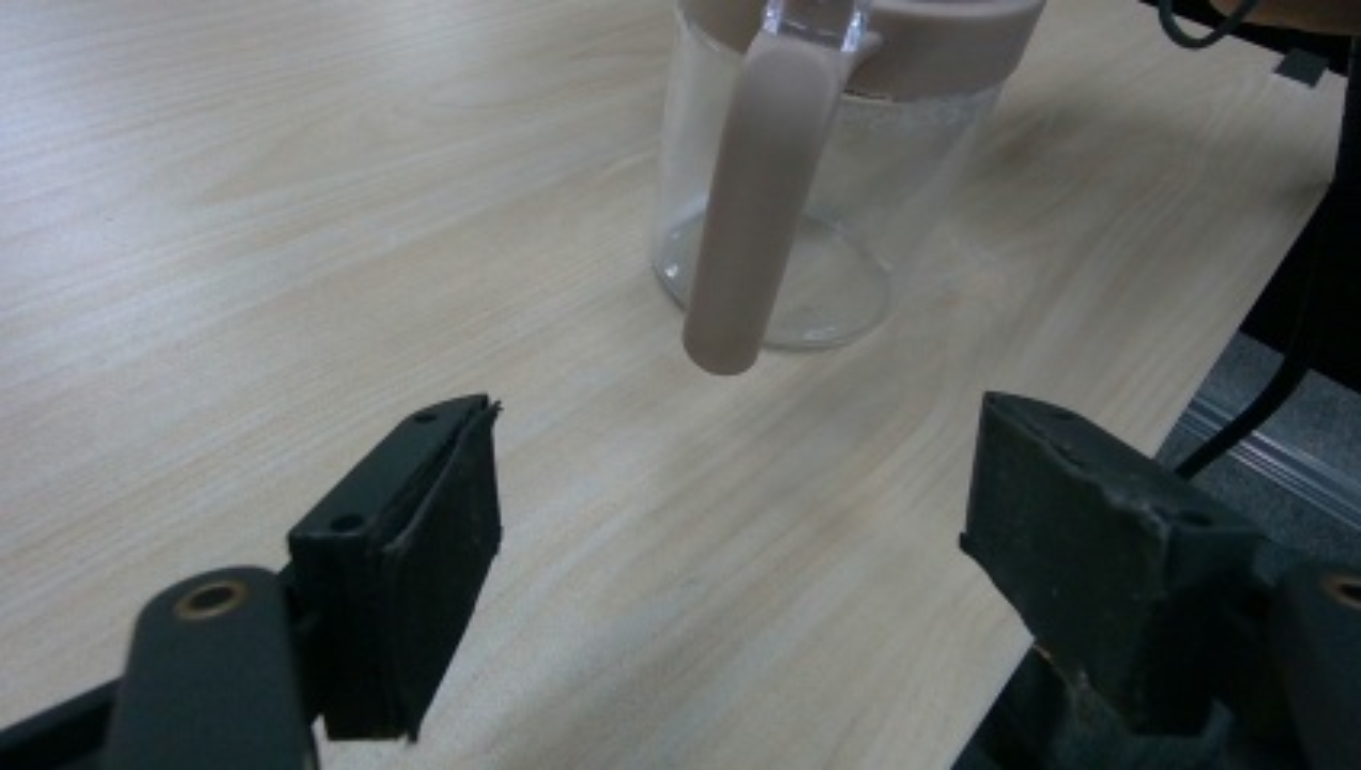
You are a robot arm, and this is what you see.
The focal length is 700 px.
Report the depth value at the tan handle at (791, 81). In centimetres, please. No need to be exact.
About 12 centimetres.
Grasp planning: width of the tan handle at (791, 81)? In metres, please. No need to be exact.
About 0.02 metres.
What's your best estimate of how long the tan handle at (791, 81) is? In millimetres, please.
About 68 millimetres.
